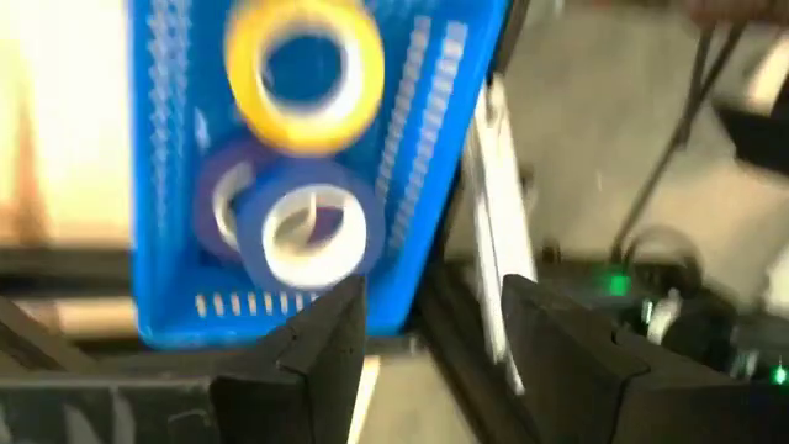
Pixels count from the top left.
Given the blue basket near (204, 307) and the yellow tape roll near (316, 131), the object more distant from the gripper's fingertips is the blue basket.
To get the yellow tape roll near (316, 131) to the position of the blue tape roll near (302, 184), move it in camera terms 0.2in to the left, 0.9in down and 0.2in back.
